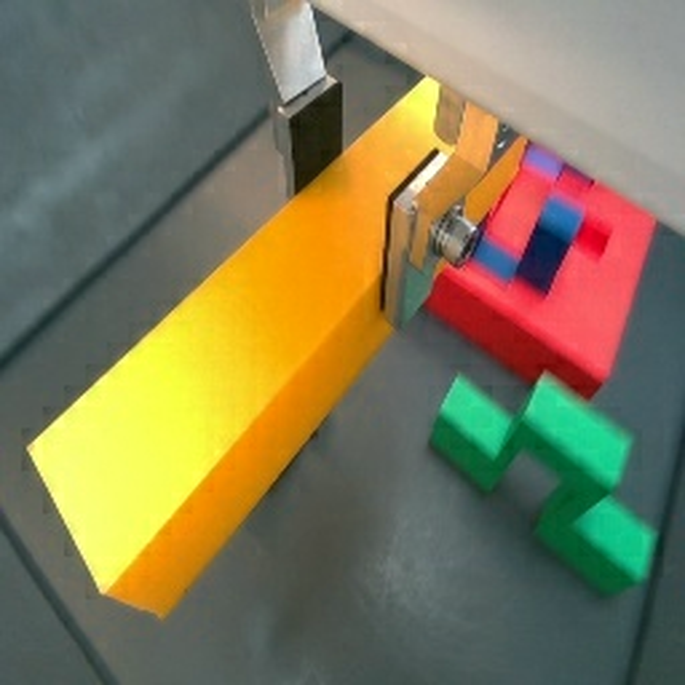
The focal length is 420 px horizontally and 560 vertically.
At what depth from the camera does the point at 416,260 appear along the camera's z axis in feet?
0.416

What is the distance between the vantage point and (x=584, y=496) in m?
0.274

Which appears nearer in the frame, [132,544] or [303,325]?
[132,544]

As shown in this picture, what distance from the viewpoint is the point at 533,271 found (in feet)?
1.197

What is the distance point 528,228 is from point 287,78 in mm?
353

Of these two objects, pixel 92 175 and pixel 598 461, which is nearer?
pixel 598 461

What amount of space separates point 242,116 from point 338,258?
45.6 centimetres

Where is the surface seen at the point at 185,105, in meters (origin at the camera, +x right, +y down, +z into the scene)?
(-0.179, -0.213, 0.498)

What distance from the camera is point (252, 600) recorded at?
316mm

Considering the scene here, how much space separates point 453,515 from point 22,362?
0.413 meters

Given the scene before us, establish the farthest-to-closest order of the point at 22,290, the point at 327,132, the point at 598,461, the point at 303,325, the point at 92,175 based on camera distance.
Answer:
the point at 92,175 > the point at 22,290 > the point at 598,461 > the point at 327,132 > the point at 303,325

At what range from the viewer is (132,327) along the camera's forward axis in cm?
41.7

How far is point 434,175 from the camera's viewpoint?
0.395ft

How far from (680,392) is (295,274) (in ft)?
1.412

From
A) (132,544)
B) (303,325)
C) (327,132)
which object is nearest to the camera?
(132,544)

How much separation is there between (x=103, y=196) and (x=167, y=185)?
6.9cm

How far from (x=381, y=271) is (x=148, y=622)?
286 millimetres

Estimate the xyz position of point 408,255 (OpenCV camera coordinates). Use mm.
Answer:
(23, -20, 129)

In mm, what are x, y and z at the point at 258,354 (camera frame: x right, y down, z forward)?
(-24, 3, 129)

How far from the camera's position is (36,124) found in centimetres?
41.3

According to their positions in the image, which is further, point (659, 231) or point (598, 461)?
point (659, 231)

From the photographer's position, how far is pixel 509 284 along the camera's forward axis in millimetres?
389

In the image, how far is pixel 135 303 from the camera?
43.0 centimetres
